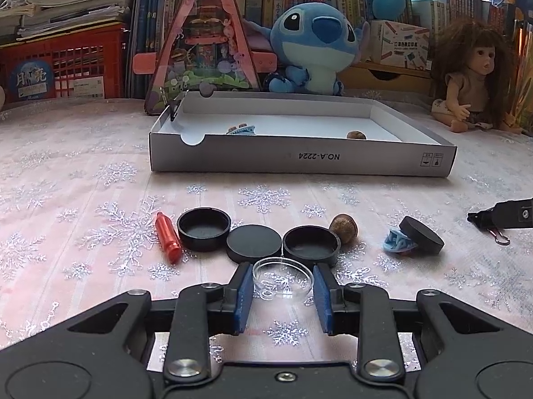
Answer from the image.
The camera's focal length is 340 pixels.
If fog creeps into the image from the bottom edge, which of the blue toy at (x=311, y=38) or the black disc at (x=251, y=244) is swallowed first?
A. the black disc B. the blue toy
A

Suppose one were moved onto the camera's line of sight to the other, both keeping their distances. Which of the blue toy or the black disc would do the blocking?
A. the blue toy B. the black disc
B

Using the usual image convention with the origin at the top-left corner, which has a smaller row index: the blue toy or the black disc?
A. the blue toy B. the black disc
A

